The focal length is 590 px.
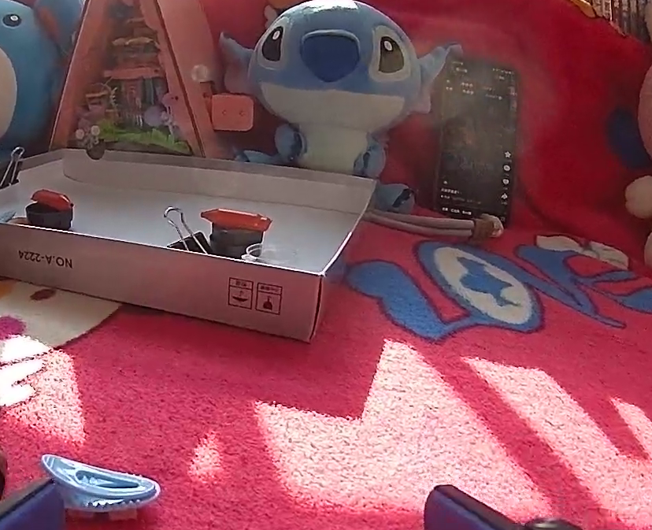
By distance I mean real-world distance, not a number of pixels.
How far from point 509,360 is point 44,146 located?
1.591 feet

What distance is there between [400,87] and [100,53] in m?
0.277

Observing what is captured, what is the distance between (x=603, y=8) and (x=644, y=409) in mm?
462

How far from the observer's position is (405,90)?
0.486 meters

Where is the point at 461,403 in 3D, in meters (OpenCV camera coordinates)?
(0.059, 0.058, 0.244)

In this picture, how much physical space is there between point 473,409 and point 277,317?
0.331 feet

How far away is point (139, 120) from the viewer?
0.515m

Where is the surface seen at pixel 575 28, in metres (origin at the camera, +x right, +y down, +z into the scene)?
(0.250, -0.239, 0.514)

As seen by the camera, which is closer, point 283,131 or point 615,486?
point 615,486

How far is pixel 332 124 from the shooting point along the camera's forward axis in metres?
0.487

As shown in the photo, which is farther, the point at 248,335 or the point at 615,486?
the point at 248,335

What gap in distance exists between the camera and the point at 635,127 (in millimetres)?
536

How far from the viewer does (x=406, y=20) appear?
22.05 inches

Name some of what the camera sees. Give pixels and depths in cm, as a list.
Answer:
- pale blue plastic clip (98, 485): 16.3 cm

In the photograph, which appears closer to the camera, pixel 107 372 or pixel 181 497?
pixel 181 497

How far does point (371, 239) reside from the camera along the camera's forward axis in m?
0.439

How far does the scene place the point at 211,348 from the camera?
26.6cm

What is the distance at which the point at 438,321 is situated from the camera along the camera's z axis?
1.042ft
